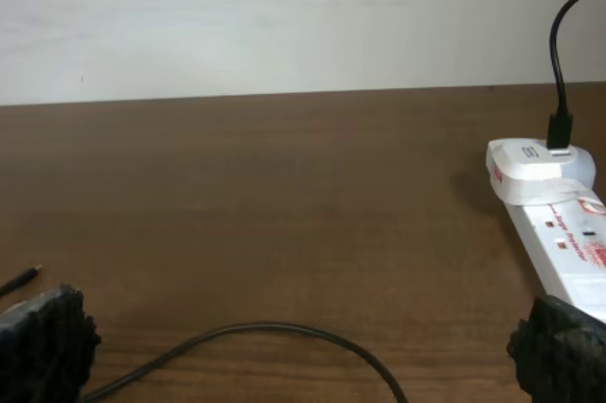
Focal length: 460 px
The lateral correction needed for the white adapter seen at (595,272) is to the right.
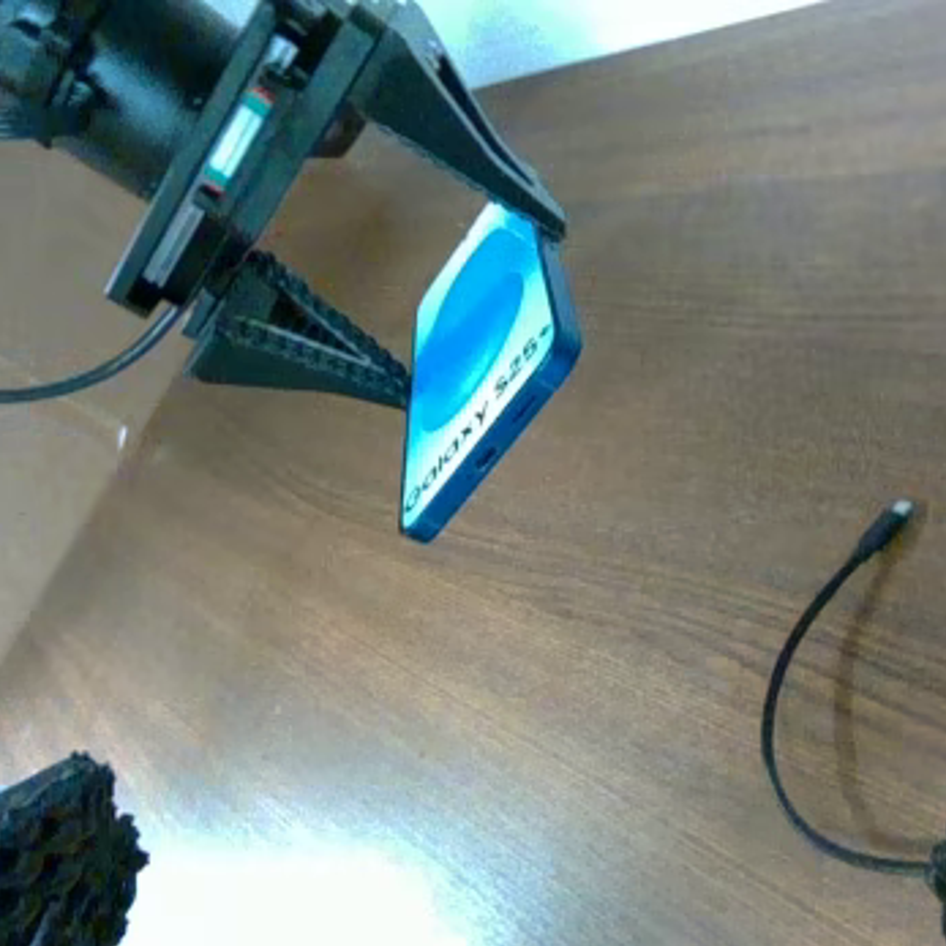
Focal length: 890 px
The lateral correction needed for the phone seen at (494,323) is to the left.
